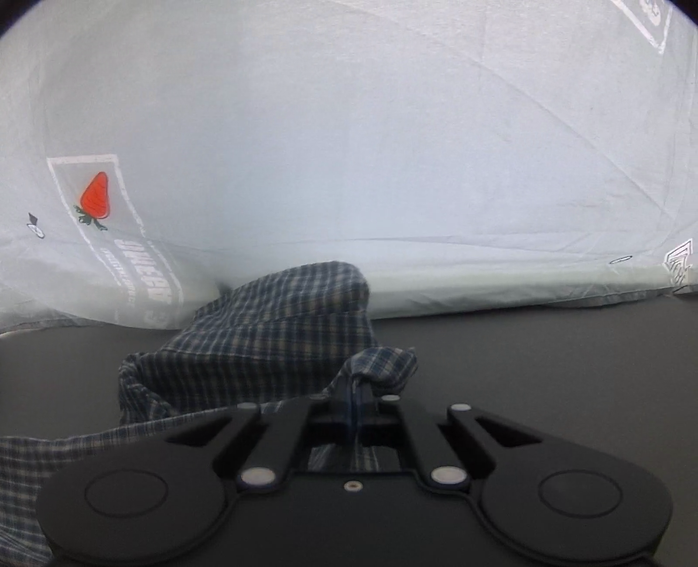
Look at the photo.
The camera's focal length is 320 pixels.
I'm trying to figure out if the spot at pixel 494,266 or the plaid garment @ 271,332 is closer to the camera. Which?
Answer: plaid garment @ 271,332
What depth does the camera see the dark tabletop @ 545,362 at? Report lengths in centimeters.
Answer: 23.4
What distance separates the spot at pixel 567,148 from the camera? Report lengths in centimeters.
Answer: 17.5
